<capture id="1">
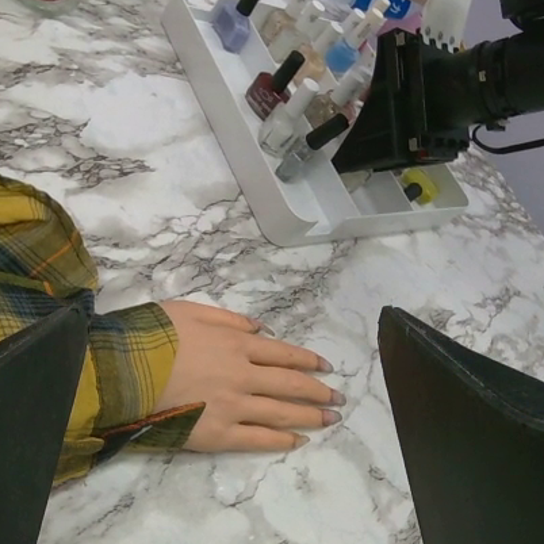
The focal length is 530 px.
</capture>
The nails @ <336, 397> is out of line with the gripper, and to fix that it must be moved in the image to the left.
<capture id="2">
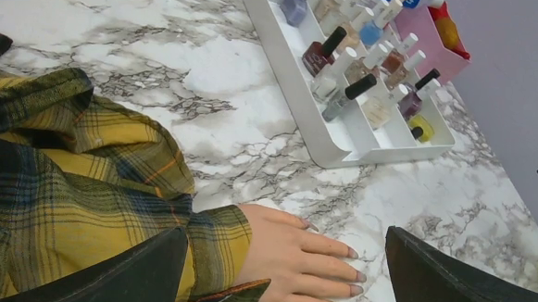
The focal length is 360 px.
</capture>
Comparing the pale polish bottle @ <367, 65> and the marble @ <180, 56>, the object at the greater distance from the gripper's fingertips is the pale polish bottle.
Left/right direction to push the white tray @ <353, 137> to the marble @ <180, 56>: left.
